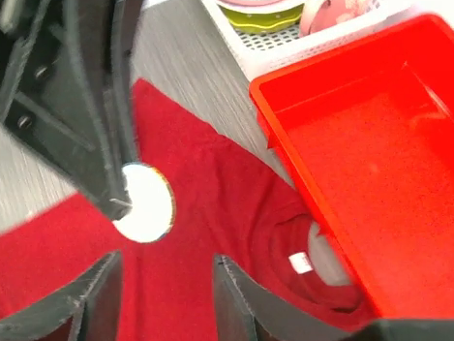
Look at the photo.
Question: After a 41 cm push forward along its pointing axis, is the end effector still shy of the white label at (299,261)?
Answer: no

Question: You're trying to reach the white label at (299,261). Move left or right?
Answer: right

